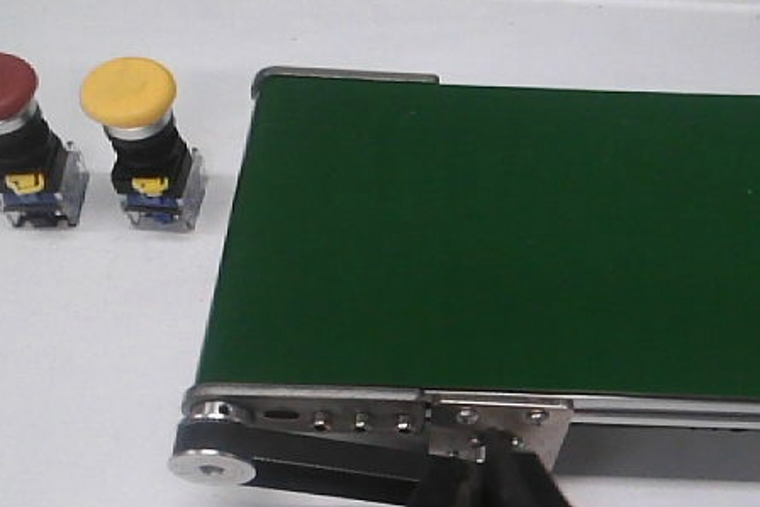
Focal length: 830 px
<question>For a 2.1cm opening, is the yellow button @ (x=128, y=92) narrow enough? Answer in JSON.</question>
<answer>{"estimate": false}</answer>
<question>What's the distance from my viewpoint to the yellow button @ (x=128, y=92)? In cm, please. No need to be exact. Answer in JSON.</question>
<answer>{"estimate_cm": 34}</answer>
